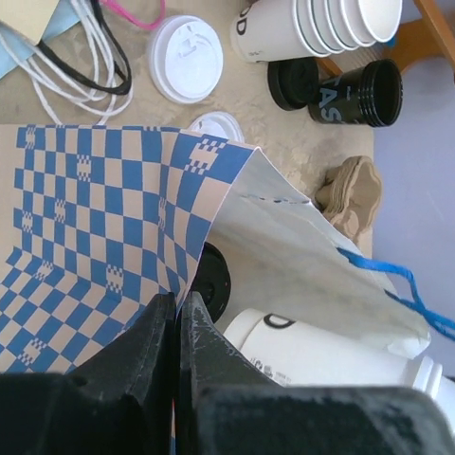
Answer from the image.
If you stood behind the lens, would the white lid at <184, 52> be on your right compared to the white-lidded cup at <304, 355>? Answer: No.
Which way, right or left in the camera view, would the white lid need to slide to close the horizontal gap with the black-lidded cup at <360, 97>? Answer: Right.
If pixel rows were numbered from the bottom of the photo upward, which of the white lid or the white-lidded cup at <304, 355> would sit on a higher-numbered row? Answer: The white lid.
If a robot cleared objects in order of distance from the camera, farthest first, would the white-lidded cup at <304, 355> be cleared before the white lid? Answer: No.
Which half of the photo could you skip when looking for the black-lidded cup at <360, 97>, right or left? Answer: Left.
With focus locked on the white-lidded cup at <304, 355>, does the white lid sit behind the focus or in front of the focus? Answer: Behind the focus.
